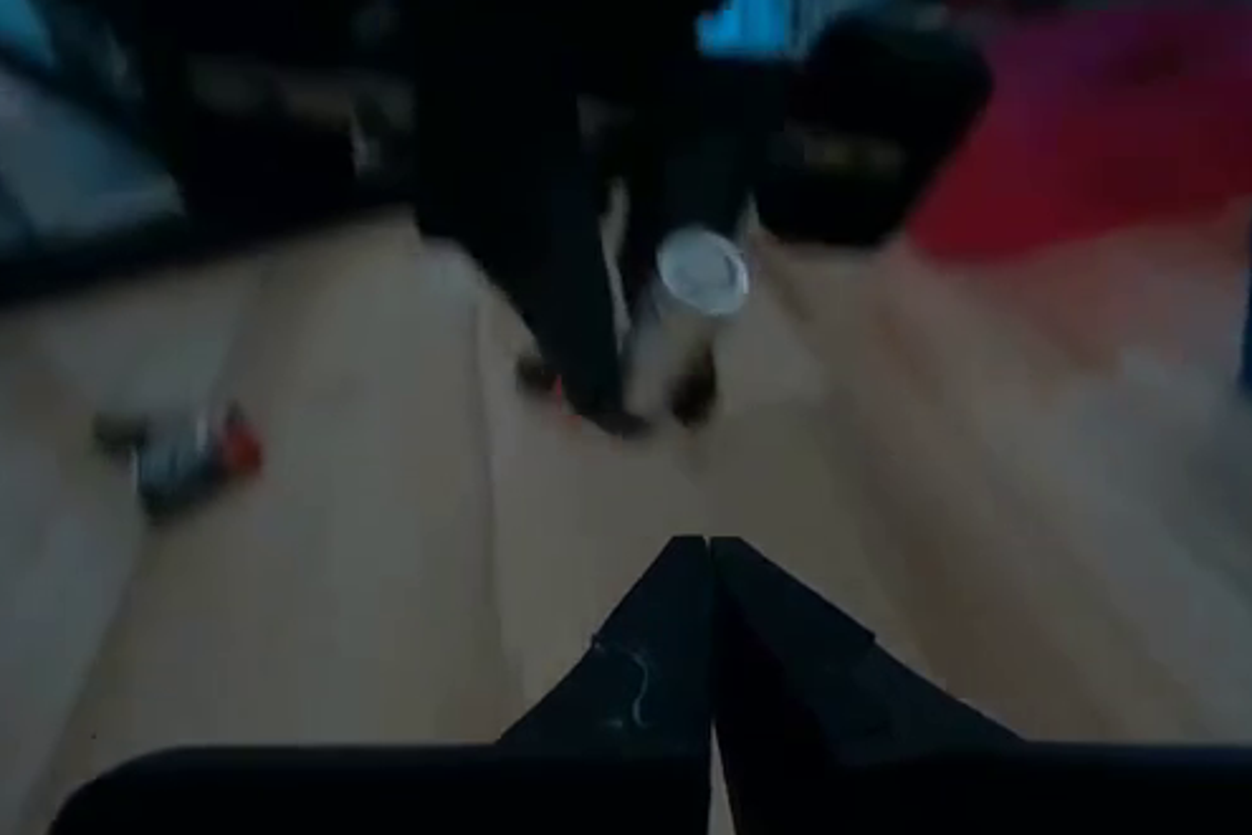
| the small cylindrical black-and-silver battery at (691, 302) est. width | 1.5 centimetres |
| length of the small cylindrical black-and-silver battery at (691, 302) | 3.6 centimetres |
| lens-to-small cylindrical black-and-silver battery at (691, 302) distance | 13.9 centimetres |
